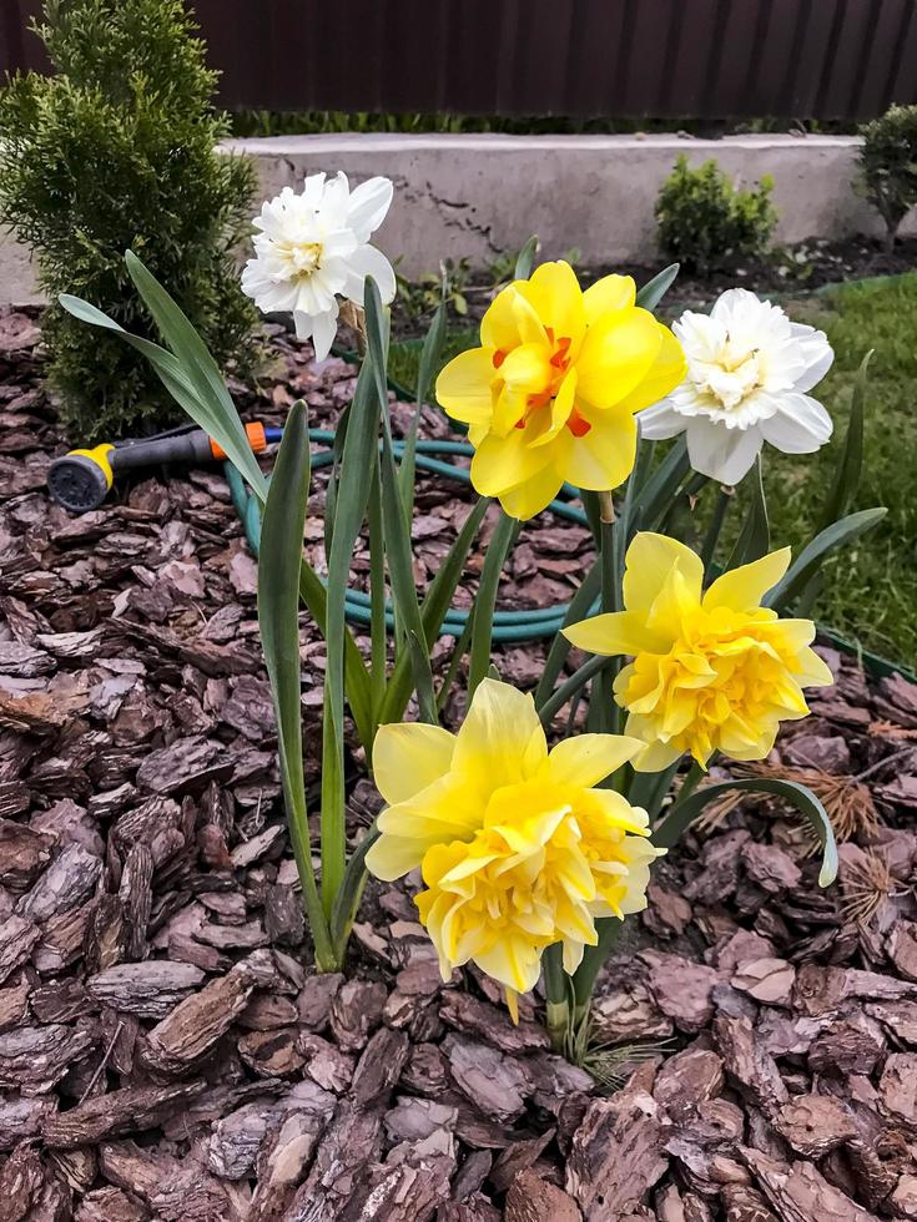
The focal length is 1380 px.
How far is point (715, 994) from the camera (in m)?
0.80
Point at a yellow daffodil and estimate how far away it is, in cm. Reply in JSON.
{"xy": [509, 834], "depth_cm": 53.4}
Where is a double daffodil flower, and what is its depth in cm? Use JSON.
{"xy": [559, 387], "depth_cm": 52.9}
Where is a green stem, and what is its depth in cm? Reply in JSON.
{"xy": [376, 594], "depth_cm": 80.0}
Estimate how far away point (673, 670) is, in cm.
57.5
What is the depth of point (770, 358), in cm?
61.1
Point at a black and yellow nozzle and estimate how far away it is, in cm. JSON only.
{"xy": [120, 457], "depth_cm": 114.9}
